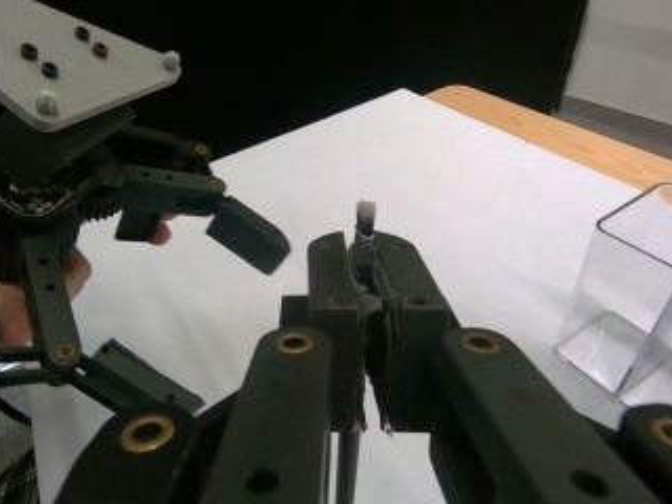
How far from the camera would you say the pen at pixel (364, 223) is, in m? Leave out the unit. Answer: 0.107
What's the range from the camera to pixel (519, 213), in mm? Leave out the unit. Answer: 399
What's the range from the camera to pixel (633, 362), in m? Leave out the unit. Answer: 0.243
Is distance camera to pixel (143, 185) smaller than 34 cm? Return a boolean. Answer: True
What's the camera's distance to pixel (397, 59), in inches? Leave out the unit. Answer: 55.5
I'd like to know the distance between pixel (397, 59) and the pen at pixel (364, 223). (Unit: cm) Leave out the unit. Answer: 143.8
